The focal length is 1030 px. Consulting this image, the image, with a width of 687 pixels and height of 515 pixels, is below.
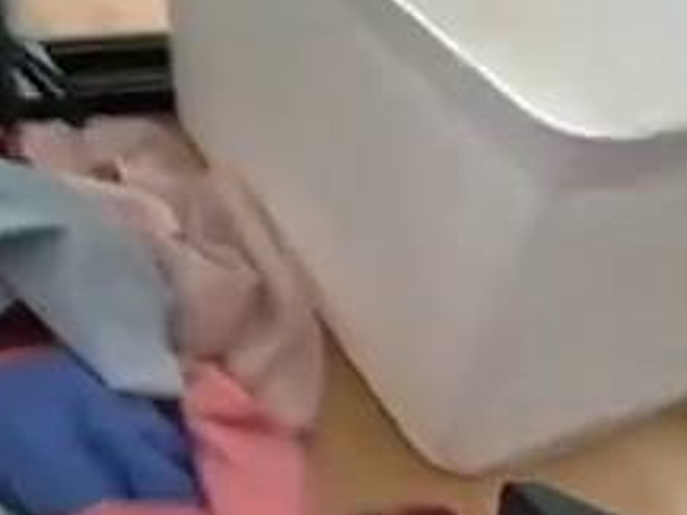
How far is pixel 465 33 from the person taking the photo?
0.769 metres

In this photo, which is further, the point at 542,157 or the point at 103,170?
the point at 103,170

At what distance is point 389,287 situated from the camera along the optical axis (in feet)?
1.588

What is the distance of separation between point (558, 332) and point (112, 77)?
369 millimetres

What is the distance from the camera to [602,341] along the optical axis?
46.5 cm

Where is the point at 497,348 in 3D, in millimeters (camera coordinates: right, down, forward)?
(60, 37, 434)

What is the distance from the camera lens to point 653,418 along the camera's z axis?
1.936 ft

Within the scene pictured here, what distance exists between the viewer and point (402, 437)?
0.528m

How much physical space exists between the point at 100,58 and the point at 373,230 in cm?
30.4

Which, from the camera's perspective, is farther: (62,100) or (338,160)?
(62,100)

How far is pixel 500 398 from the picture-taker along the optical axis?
465mm

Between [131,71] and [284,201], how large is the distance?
20.2 cm

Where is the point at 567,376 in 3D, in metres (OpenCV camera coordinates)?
(0.096, 0.053, 0.477)

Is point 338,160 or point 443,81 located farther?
point 338,160

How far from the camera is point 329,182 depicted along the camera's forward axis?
506 mm

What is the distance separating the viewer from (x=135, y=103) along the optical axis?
680 millimetres

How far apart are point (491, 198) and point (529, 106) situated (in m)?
0.043

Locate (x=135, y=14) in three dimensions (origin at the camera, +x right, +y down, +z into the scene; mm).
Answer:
(-156, -181, 781)

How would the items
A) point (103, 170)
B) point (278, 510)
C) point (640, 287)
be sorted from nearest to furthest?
point (278, 510) → point (640, 287) → point (103, 170)

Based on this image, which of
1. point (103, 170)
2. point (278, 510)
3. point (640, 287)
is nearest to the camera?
point (278, 510)

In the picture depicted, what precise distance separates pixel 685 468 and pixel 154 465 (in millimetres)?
320

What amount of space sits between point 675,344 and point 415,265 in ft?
0.436

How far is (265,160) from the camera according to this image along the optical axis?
0.565m
